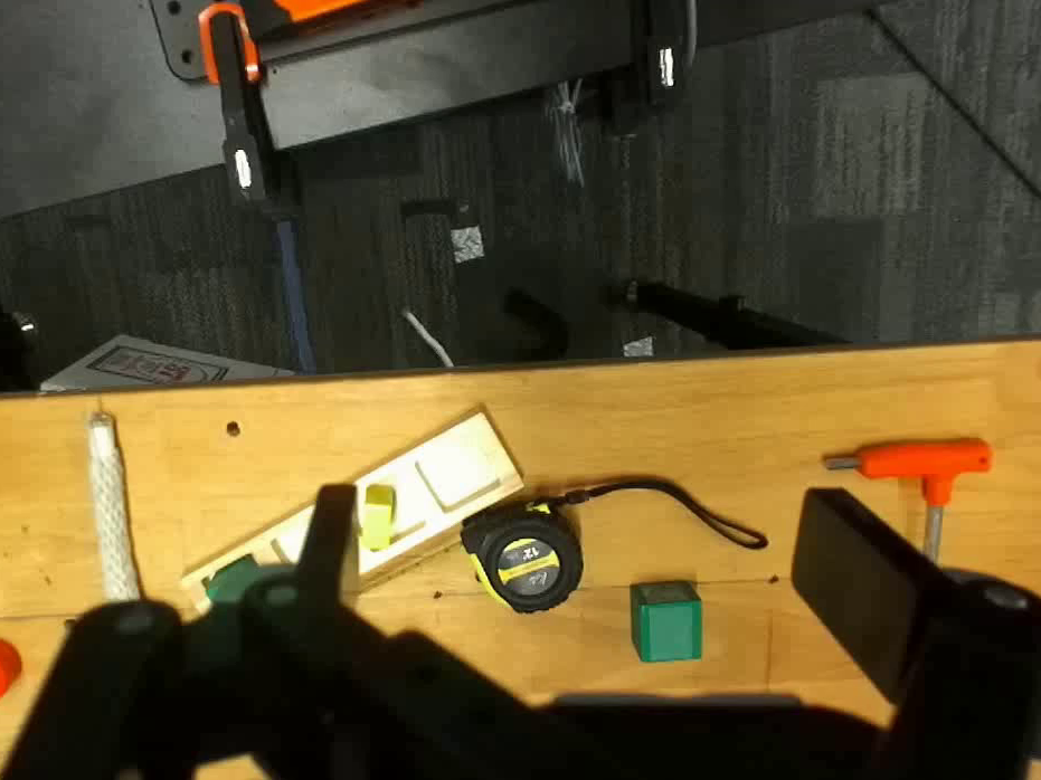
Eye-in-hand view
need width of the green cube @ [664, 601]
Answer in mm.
I'd estimate 40 mm.
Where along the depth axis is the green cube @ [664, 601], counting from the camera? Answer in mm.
It's about 486 mm away.
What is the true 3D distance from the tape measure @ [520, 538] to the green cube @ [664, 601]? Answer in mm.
My estimate is 98 mm.
